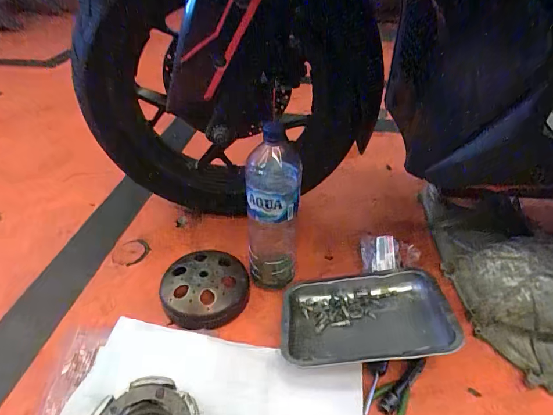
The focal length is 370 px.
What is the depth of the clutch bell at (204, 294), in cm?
65.7
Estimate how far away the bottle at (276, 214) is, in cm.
62.5
